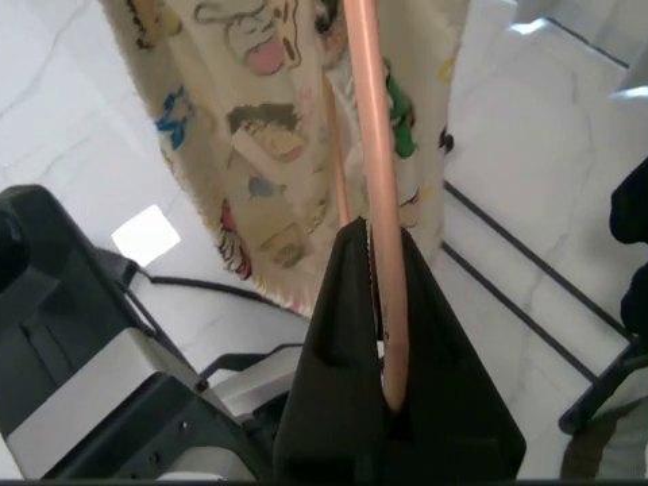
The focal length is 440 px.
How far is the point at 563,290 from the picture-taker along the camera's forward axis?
109.4 centimetres

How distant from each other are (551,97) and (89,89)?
60.80 inches

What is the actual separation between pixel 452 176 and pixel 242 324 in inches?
28.57

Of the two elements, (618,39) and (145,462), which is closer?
(145,462)

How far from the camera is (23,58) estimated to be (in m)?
1.635

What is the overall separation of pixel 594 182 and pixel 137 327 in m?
1.257

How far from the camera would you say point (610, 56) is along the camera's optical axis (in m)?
1.338

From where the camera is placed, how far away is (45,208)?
0.451 metres

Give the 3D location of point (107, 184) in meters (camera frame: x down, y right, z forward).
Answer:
(-0.184, -0.678, 1.368)

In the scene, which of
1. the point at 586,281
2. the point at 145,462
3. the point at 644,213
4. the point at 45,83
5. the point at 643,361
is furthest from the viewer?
the point at 45,83

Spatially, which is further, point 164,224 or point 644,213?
point 164,224

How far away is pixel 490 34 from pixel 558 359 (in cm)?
107.1

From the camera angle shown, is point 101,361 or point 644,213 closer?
point 101,361

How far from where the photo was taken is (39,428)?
37.3 cm

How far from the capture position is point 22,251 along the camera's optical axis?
42.0 centimetres

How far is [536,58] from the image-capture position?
138.8 cm

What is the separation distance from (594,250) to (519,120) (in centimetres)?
45.1

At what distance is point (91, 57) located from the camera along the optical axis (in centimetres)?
158.9

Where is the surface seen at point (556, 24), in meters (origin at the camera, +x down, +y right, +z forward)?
(-0.728, 0.777, 1.420)

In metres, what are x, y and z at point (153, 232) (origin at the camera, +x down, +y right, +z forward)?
(-0.030, -0.500, 1.283)

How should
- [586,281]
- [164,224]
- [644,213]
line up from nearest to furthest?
1. [644,213]
2. [586,281]
3. [164,224]

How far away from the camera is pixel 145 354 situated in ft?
1.247

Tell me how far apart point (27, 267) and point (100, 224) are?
3.202 feet
